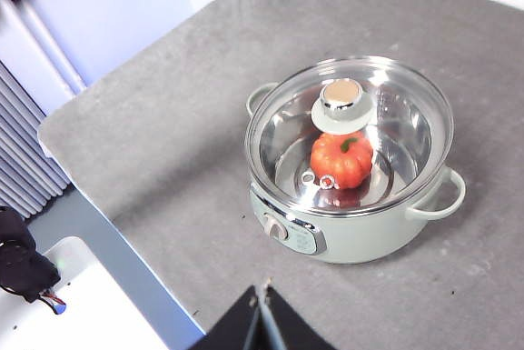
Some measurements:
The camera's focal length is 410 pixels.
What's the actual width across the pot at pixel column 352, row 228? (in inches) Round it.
Around 9in, I'd say.
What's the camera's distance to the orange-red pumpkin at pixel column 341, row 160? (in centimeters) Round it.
Looks like 51cm.
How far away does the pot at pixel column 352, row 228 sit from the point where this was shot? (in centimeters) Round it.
I'd say 45cm.
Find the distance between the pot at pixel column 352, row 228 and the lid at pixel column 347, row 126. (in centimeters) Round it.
Straight line: 11cm.
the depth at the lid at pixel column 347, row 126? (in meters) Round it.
Roughly 0.45m.
